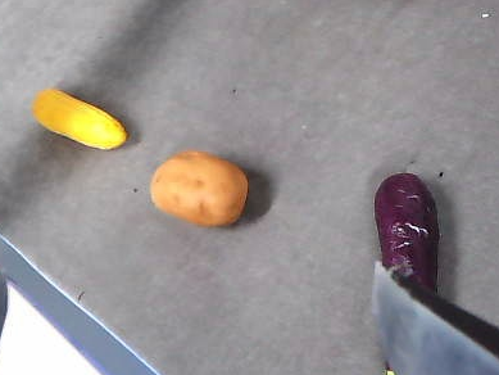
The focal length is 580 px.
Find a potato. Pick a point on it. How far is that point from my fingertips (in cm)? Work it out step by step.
Where the fingertips would meet: pixel (197, 282), depth ≈ 13.4 cm
Potato: pixel (198, 189), depth ≈ 47.5 cm
Ahead = object depth - fingertip depth = 47.5 - 13.4 = 34.1 cm
Right of the fingertips ≈ 0.1 cm
Down from the fingertips ≈ -1.0 cm
Total distance = sqrt(ahead^2 + right^2 + down^2) = sqrt(34.1^2 + 0.1^2 + (-1.0)^2) = 34.1 cm
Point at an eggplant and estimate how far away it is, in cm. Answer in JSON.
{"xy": [407, 230], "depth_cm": 40.1}
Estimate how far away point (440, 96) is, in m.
0.483
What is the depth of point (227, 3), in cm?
63.6
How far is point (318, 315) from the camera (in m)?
0.441
